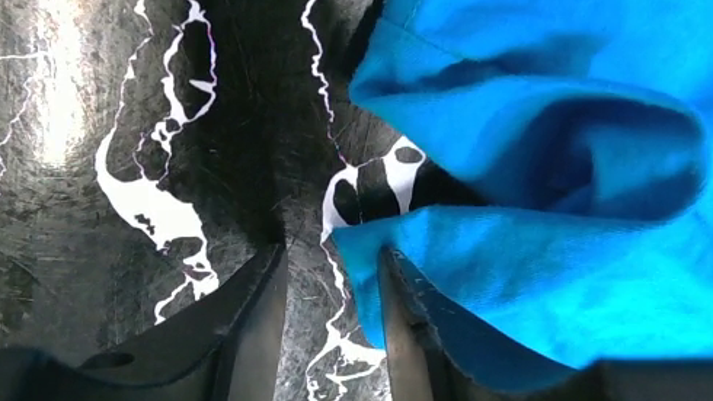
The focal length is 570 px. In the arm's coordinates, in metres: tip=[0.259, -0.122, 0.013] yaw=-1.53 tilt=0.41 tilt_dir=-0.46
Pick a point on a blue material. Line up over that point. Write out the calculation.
Blue material: at (585, 44)
Spot straight below the gripper: (325, 252)
Gap right in the image: about 0.054 m
Gap up in the image: about 0.058 m
Image right, in the arm's axes = (cos(yaw), sin(yaw)) = (cos(-1.53), sin(-1.53)) = (0.041, -0.999)
Image up, in the arm's axes = (-sin(yaw), cos(yaw)) = (0.999, 0.041)
Move = gap right * image right + gap up * image up = 0.054 * (0.041, -0.999) + 0.058 * (0.999, 0.041) = (0.060, -0.052) m
Goal = tip + move = (0.259, -0.122) + (0.060, -0.052) = (0.319, -0.174) m
Length of the move = sqrt(0.060^2 + (-0.052)^2) = 0.079 m
Lined up before the move (within 0.02 m)? 0.079 >= 0.02, so no
